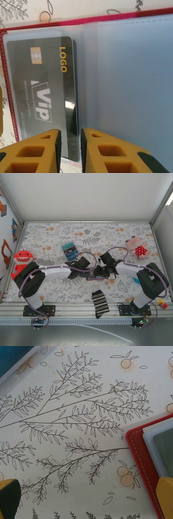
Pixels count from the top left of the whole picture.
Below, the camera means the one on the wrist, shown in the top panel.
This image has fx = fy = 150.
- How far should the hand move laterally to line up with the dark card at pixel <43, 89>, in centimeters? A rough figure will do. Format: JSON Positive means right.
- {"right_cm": -2}
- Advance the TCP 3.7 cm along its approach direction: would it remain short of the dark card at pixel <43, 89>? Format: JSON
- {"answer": false}
